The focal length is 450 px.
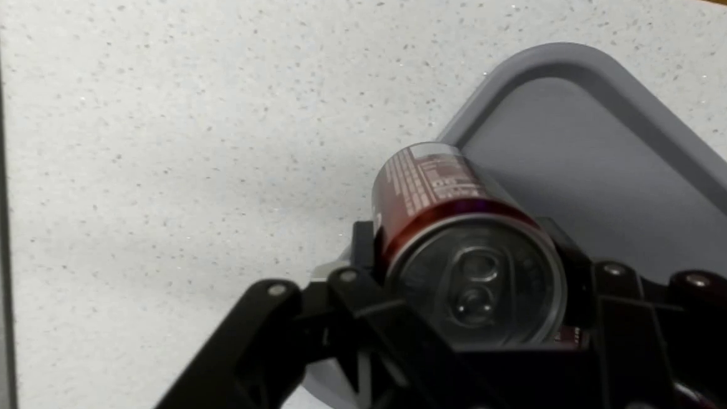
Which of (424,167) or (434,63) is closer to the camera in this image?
(424,167)

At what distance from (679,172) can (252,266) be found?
0.30m

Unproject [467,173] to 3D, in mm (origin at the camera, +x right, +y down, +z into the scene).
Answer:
(38, -11, 165)

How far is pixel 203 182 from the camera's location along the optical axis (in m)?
0.31

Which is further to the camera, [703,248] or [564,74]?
[703,248]

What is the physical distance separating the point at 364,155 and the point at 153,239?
0.16 meters

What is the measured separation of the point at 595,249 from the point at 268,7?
271 mm

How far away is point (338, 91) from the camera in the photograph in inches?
11.39

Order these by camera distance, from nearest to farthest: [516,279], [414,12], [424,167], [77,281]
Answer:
[516,279], [424,167], [414,12], [77,281]

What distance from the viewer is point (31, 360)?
0.36 metres

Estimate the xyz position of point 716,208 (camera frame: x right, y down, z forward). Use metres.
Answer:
(0.241, 0.003, 0.307)

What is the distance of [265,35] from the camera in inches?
11.00

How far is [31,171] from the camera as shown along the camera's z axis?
30.8cm

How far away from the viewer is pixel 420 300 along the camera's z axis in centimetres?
14.2

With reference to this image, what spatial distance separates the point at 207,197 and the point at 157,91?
0.07m

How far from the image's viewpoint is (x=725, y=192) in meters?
0.29

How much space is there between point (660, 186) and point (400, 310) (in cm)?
28.2

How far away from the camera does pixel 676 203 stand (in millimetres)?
307

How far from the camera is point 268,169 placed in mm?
306

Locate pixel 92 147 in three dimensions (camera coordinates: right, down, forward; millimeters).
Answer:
(-179, -38, 303)

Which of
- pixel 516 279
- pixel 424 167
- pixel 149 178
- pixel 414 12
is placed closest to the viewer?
pixel 516 279

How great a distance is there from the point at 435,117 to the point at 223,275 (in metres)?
0.19
